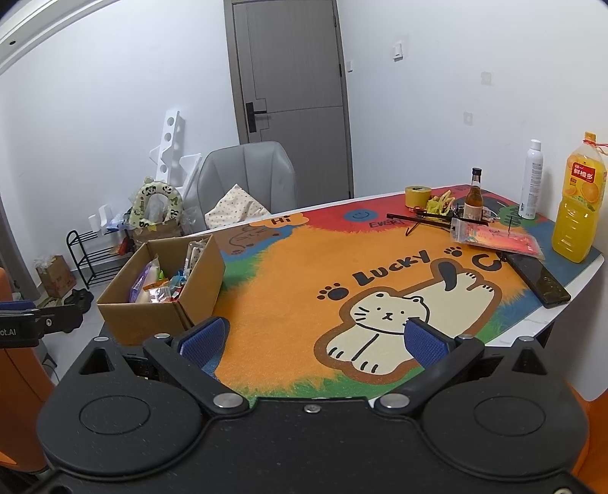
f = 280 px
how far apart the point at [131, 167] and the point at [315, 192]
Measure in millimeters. 1542 mm
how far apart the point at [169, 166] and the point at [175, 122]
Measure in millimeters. 330 mm
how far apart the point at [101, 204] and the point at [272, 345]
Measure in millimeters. 2294 mm
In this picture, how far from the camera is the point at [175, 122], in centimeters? 173.3 cm
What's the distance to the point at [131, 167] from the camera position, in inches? 71.6 in
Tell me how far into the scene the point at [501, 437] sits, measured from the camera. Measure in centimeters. 3.7 cm
